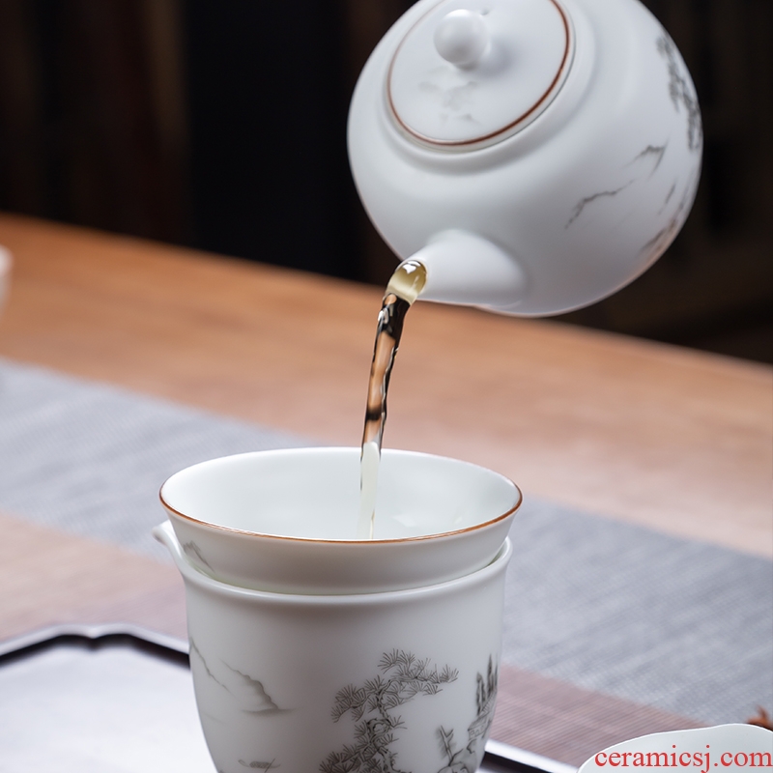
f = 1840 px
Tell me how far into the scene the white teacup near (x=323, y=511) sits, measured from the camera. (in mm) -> Close to 476 mm.
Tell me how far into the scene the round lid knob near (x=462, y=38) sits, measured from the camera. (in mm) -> Close to 451 mm.
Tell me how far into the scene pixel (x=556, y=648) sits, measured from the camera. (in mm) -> Close to 553 mm.
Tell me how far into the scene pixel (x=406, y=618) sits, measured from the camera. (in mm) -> Close to 411 mm.
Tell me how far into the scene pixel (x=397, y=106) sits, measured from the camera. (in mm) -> Close to 471 mm.
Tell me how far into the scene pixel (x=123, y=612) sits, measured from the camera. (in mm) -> Close to 573 mm.
